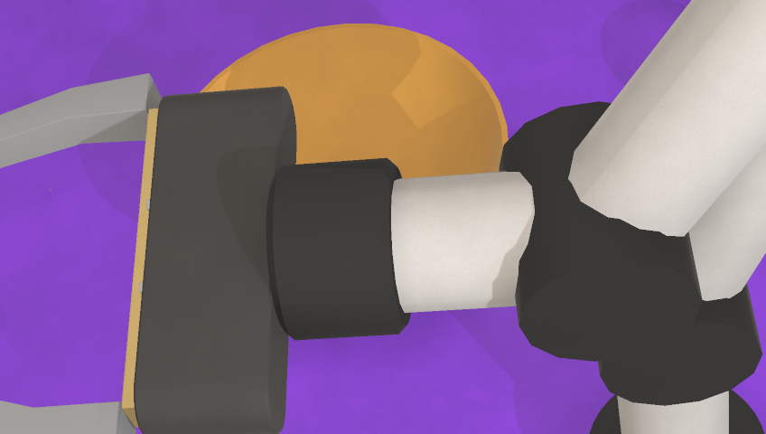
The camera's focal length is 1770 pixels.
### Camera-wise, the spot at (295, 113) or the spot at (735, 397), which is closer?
the spot at (735, 397)

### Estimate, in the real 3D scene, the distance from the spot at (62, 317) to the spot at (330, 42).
around 21.0 centimeters

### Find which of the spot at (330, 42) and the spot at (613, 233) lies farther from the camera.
the spot at (330, 42)

